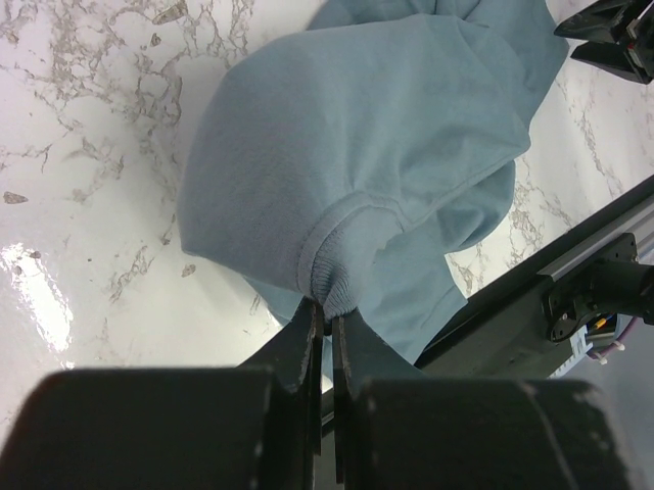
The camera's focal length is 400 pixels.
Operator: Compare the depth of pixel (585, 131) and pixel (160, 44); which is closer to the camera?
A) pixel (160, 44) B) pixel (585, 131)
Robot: A)
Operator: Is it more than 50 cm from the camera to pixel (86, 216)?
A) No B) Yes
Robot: A)
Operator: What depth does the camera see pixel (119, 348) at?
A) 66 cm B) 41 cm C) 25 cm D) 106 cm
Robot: C)
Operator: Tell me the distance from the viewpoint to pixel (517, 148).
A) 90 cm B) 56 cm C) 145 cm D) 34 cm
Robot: D)
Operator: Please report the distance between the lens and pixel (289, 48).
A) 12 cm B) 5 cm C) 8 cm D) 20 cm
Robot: D)
